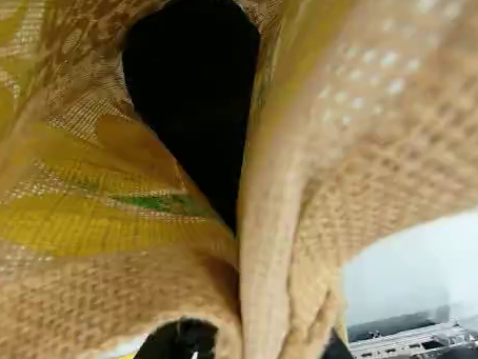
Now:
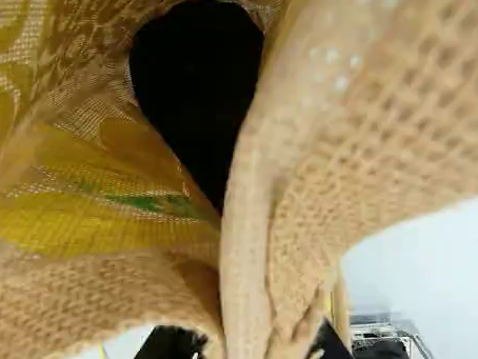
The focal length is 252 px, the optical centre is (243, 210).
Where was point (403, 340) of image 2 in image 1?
out of view
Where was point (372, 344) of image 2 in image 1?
[437, 357]
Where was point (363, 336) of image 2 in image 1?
[423, 347]
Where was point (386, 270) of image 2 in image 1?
[443, 249]
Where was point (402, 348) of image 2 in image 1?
out of view
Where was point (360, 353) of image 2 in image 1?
out of view
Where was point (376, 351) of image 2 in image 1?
out of view
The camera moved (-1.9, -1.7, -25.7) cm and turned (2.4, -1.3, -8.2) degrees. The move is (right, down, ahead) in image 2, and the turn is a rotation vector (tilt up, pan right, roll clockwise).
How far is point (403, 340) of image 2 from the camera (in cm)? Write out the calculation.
Same point in image 1: out of view, so can't triangulate
Depth ≈ 74.5 cm
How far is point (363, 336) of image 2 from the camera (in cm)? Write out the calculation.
Same point in image 1: (423, 347)
Lens distortion: small
Without the rotation = (423, 347) rotated by (-2.4, 1.3, 8.2) degrees = (413, 389)
Parallax in y = 389 − 336 = 53 px
Pixels from centre = 389 − 210 = 179 px
Depth = (focal length × move down − pixels from centre × move ahead) ÷ parallax = (252 × (-1.7) − 179 × (-25.7)) ÷ 53 = (-428.4 − (-4600.3)) ÷ 53 = 4171.9 ÷ 53 = 78.7 cm
